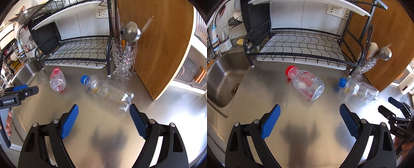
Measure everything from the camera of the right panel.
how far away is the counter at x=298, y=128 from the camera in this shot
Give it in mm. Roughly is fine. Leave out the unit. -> 175
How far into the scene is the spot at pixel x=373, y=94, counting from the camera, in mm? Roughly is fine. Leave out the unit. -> 202
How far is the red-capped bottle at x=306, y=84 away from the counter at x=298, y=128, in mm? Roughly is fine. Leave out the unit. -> 114
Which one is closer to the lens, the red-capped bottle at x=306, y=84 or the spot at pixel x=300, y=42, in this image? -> red-capped bottle at x=306, y=84
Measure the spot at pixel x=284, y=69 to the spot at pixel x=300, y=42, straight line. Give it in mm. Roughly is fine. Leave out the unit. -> 149
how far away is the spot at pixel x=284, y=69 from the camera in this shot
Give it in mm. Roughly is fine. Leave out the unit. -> 273
